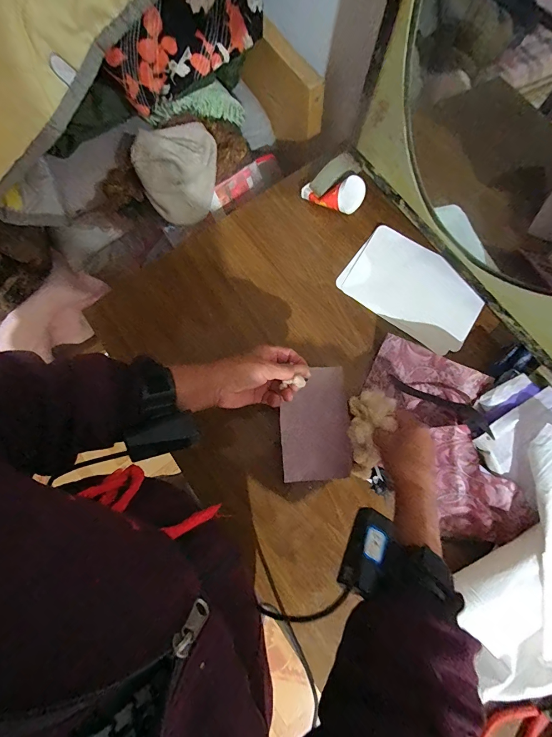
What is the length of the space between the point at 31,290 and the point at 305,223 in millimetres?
510

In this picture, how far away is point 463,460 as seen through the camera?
1.419 feet

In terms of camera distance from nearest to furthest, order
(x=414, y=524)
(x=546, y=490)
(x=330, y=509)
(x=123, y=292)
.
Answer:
(x=414, y=524) → (x=546, y=490) → (x=330, y=509) → (x=123, y=292)

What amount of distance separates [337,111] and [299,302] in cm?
39.3

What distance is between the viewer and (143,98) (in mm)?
494

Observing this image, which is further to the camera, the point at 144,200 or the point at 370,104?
the point at 144,200

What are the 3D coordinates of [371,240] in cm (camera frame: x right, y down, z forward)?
(14.8, -19.8, 54.0)

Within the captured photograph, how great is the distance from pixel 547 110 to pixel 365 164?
4.086 ft

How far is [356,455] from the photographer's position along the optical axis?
1.438 ft

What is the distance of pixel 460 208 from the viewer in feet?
1.839

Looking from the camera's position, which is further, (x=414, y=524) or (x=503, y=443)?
(x=503, y=443)

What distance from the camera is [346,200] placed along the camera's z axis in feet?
1.743

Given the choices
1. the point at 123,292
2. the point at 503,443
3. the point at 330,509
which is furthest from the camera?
the point at 123,292

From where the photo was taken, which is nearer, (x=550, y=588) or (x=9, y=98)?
(x=550, y=588)

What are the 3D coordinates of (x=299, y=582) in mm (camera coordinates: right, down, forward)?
(30, 270, 439)

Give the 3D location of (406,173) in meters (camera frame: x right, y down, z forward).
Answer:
(0.174, -0.258, 0.461)

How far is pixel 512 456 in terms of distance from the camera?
0.416 metres

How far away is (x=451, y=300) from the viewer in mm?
518

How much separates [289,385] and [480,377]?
245mm

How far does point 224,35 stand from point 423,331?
1.648ft

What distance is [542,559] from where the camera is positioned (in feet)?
1.246

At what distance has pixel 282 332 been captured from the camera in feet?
1.693

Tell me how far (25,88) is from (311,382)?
506 mm
